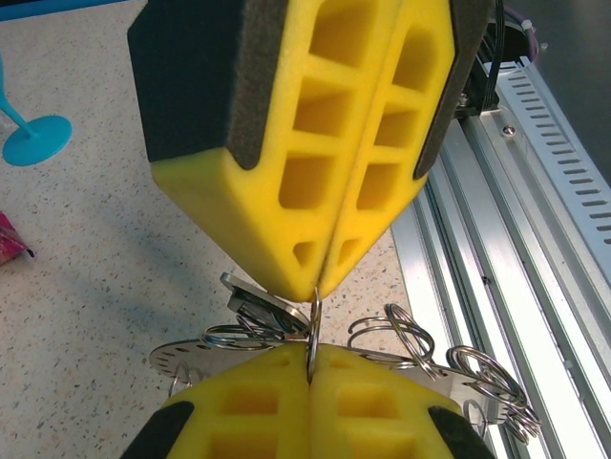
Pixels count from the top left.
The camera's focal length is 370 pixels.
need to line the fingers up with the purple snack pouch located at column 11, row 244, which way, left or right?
left

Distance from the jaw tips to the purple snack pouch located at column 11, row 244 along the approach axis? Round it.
18 centimetres

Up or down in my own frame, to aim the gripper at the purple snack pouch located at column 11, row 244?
down

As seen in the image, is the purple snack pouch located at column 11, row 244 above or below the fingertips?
above

